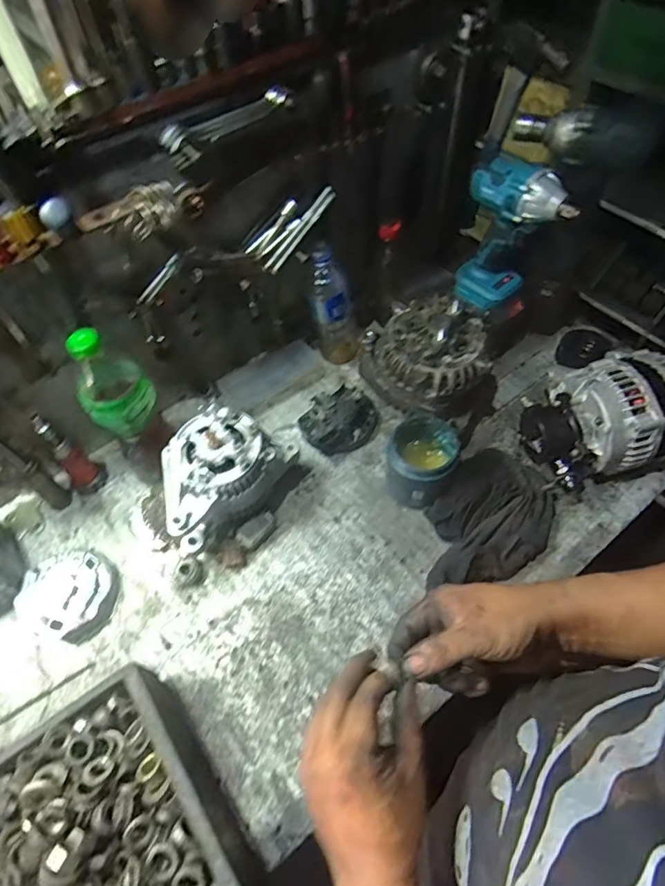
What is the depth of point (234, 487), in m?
0.609
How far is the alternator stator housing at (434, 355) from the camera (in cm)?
70.0
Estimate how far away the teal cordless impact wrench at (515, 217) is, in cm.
70.9
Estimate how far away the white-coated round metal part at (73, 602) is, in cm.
65.5
